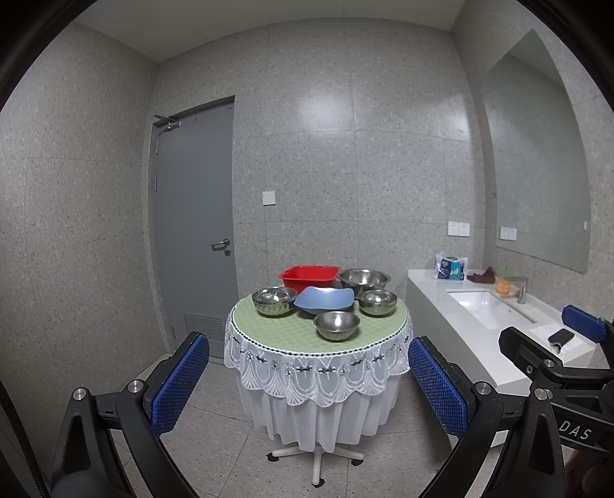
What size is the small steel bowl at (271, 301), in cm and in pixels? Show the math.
True size ≈ 13.3 cm
Edge pixels: (254, 305), (295, 297)
Size in the image = √((295 − 254)² + (305 − 297)²) = 42 px
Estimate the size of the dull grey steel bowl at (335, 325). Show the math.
True size ≈ 11.2 cm
Edge pixels: (315, 326), (357, 326)
Size in the image = 357 − 315 = 42 px
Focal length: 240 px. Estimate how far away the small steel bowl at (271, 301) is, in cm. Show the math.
Depth = focal length × true size ÷ size in the image = 240 × 13.3 ÷ 42 = 76.0 cm
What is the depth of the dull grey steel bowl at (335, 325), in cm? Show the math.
Depth = focal length × true size ÷ size in the image = 240 × 11.2 ÷ 42 = 64.0 cm
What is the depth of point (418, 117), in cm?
128.0
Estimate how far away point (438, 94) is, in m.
1.211
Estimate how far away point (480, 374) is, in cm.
50.3
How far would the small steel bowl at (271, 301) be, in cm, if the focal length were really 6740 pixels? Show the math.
Depth = focal length × true size ÷ size in the image = 6740 × 13.3 ÷ 42 = 2134.3 cm
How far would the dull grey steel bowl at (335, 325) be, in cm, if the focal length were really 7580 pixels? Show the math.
Depth = focal length × true size ÷ size in the image = 7580 × 11.2 ÷ 42 = 2021.3 cm
